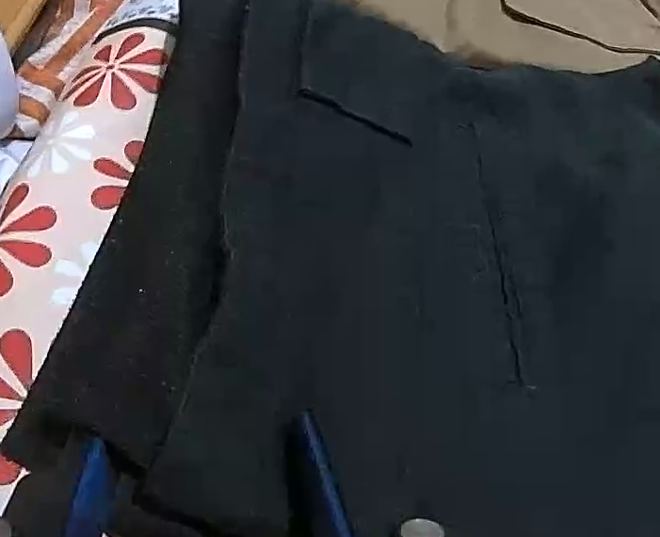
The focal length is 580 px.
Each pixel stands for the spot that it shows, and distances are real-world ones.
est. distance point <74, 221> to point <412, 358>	98 millimetres.
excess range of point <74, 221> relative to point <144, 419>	43 millimetres.
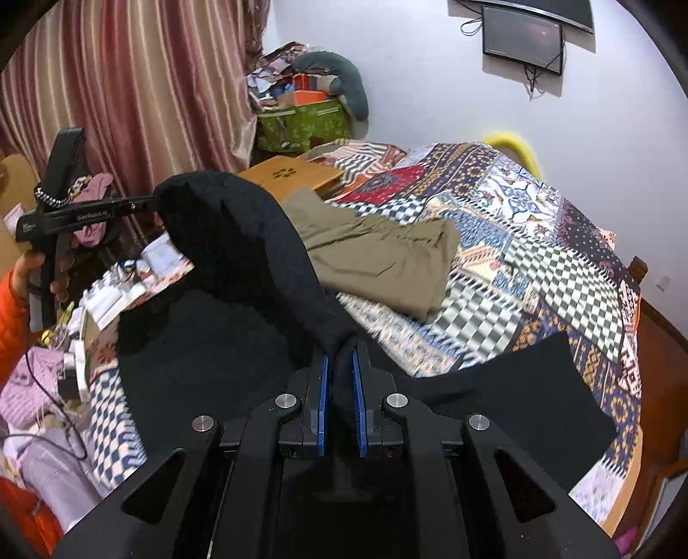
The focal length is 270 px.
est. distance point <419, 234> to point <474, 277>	100 millimetres.
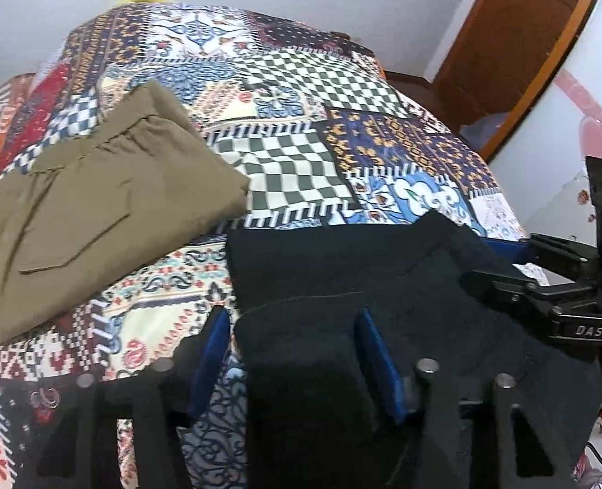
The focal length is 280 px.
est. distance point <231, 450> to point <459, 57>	2361 millimetres.
